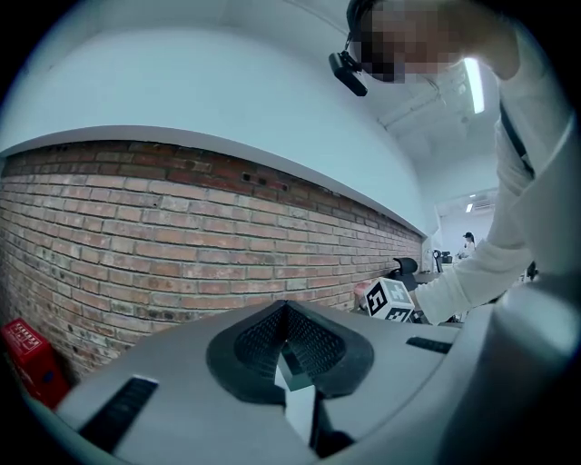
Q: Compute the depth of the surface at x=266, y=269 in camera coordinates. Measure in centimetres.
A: 58.1 centimetres.
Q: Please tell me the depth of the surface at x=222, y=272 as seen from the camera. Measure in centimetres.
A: 49.1 centimetres.
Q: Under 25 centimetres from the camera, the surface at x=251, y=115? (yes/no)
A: No.
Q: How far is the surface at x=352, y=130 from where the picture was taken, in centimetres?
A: 90.1 centimetres.
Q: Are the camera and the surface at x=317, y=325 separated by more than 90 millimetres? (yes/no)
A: No.
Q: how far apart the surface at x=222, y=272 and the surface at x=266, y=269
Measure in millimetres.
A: 182 millimetres.
